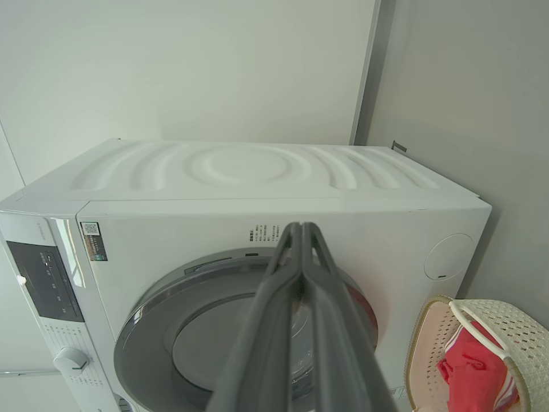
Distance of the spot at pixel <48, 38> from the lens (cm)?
56.7 centimeters
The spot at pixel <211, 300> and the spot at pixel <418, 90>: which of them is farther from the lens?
The spot at pixel <418, 90>
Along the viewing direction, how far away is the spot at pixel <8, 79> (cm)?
59.0 centimeters
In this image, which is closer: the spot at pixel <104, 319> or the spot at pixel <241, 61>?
The spot at pixel <104, 319>
